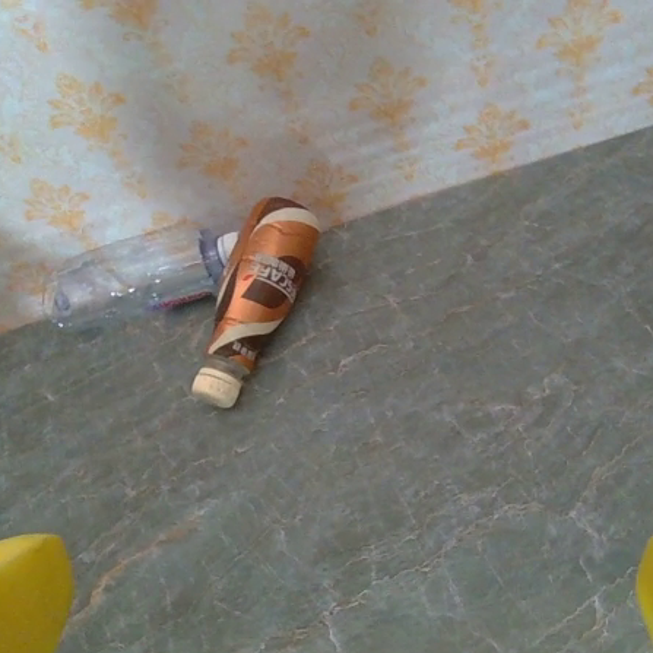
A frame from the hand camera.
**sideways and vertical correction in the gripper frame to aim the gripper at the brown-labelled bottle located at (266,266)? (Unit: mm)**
You'd move 63 millimetres to the left and 59 millimetres down.

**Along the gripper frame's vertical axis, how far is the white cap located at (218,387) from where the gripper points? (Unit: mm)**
The gripper's vertical error to the white cap located at (218,387), expressed in its own frame, is 128 millimetres down.

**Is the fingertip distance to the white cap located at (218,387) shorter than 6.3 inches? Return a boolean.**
false

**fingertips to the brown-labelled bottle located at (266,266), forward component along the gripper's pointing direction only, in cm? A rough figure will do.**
Close to 33 centimetres.

